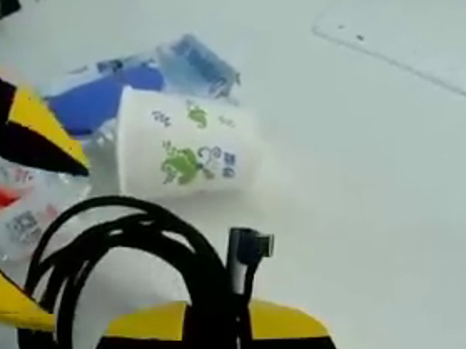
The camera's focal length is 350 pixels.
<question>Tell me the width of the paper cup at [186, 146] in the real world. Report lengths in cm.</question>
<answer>~8.1 cm</answer>
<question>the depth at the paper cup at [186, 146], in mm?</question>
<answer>~199 mm</answer>
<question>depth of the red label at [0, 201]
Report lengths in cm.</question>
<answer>~17.2 cm</answer>
